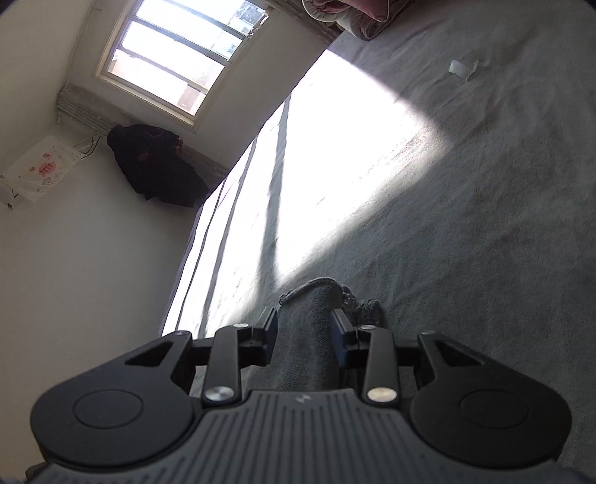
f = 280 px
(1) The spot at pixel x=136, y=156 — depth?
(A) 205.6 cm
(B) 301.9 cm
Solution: (A) 205.6 cm
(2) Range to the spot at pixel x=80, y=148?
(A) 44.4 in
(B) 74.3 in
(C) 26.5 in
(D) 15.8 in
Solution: (B) 74.3 in
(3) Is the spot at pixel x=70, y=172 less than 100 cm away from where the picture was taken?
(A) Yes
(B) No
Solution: (B) No
